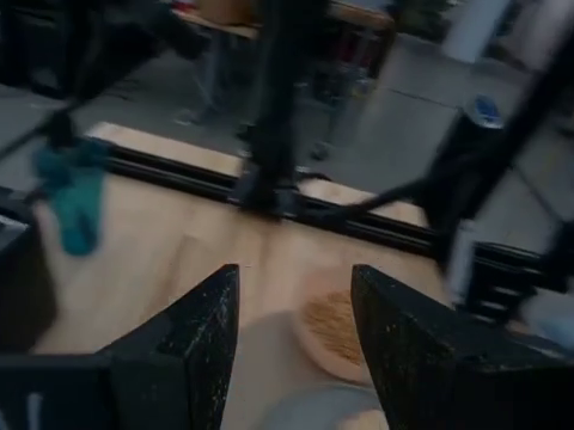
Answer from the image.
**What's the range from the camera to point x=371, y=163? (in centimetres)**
299.1 centimetres

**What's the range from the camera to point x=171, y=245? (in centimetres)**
62.5 centimetres

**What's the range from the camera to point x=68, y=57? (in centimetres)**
257.6 centimetres

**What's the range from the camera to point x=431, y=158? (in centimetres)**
331.2 centimetres

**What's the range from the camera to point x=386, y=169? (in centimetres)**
295.8 centimetres

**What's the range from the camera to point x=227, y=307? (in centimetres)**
8.4 centimetres

